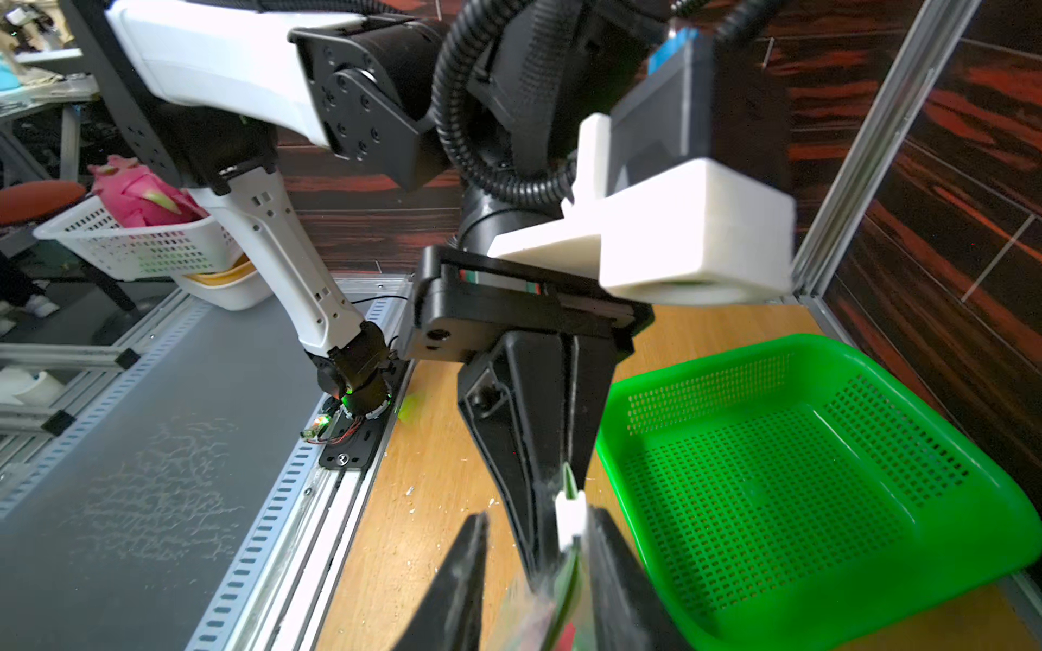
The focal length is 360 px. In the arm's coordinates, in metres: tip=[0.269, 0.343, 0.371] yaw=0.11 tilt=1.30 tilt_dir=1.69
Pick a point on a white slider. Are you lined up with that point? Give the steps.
White slider: pixel (568, 519)
Going straight down, the gripper lands at: (532, 573)
Offset right in the picture ≈ 0.011 m
Offset up in the picture ≈ 0.011 m
Picture right, in the arm's axes = (cos(yaw), sin(yaw)) = (cos(0.11), sin(0.11)) = (0.994, 0.110)
Picture up, in the arm's axes = (-sin(yaw), cos(yaw)) = (-0.110, 0.994)
Move = offset right · picture right + offset up · picture up = 0.011 · (0.994, 0.110) + 0.011 · (-0.110, 0.994) = (0.010, 0.012) m
Goal = tip + move = (0.269, 0.343) + (0.010, 0.012) = (0.279, 0.355) m
Distance to move = √(0.010² + 0.012²) = 0.016 m
Lined up (within 0.02 m)? 0.016 < 0.02, so yes
